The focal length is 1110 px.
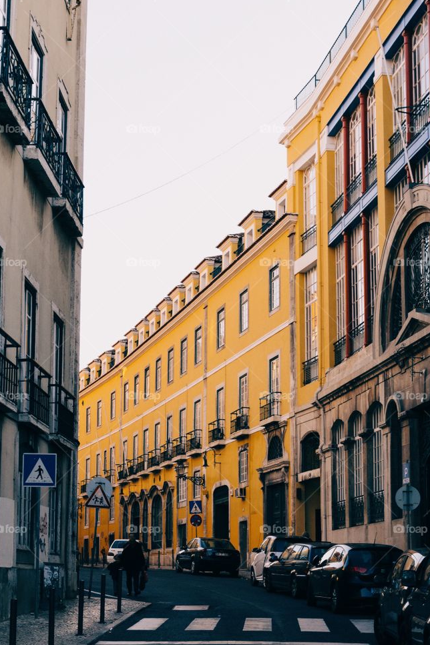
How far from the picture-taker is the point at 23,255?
22.8 meters

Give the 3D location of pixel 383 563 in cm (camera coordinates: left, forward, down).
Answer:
(-330, 2159, 473)

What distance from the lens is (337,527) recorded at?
3779cm

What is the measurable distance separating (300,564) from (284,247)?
2015 cm

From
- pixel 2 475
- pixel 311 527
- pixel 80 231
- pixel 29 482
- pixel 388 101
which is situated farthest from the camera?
pixel 311 527

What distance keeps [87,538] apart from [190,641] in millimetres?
64299

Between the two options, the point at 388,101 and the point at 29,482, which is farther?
the point at 388,101

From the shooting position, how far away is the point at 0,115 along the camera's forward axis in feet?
65.5

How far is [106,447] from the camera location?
3095 inches

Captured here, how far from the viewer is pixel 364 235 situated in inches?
1438

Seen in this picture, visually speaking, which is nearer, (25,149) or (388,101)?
(25,149)

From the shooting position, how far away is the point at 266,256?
47.2 meters

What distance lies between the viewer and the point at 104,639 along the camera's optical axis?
54.3 feet

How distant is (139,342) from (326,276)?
116 ft

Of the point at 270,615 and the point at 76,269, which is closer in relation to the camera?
the point at 270,615

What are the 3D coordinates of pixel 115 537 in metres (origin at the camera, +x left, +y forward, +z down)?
(6.52, 72.87, 14.14)

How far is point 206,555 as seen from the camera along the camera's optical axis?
138ft

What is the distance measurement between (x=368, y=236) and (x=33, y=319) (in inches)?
606

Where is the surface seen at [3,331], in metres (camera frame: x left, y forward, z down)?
(3.70, 19.46, 0.16)

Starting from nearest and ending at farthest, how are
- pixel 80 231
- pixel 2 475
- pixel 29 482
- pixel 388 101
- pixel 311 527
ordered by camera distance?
pixel 29 482 → pixel 2 475 → pixel 80 231 → pixel 388 101 → pixel 311 527

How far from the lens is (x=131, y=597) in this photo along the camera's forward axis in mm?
26832

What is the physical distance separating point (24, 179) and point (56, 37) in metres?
5.86

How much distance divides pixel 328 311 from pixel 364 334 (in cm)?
383
